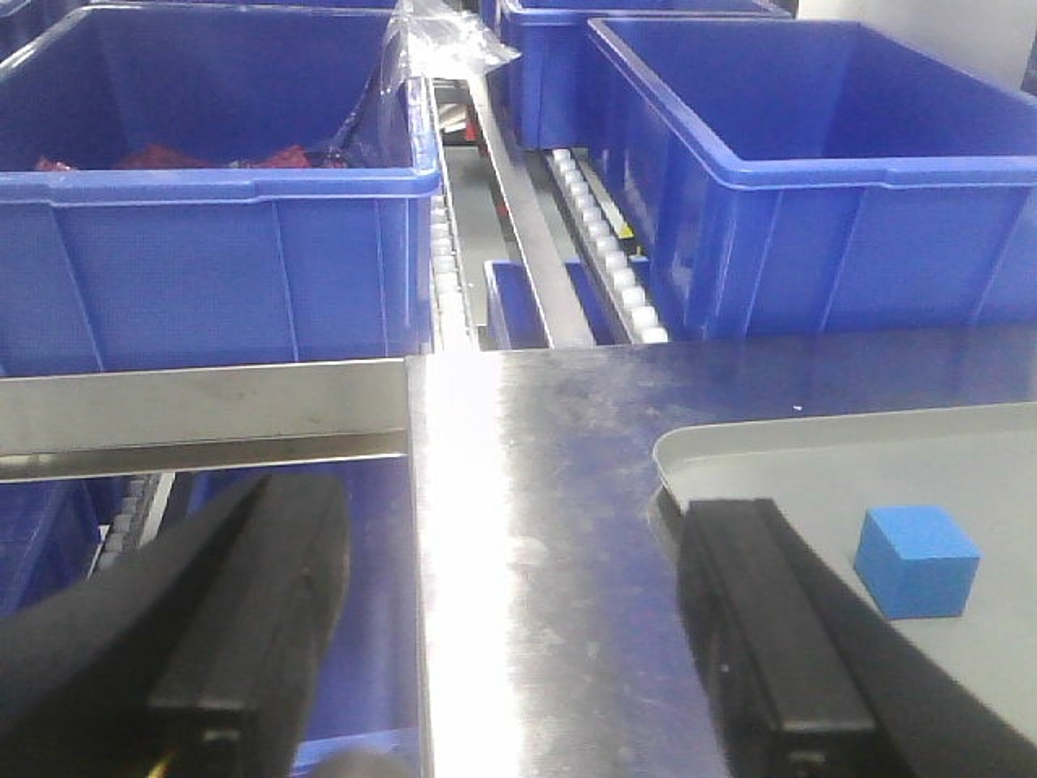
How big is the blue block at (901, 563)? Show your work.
Actual size ≈ 5.3 cm
Endpoints: (854, 563), (977, 563)
Apparent size = 977 − 854 = 123 px
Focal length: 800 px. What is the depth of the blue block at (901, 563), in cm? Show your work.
Depth = focal length × actual size ÷ apparent size = 800 × 5.3 ÷ 123 = 34.5 cm
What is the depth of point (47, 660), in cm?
7.1
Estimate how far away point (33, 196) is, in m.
0.493
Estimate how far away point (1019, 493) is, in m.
0.448
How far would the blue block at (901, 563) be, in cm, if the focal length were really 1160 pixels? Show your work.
Depth = focal length × actual size ÷ apparent size = 1160 × 5.3 ÷ 123 = 50.0 cm
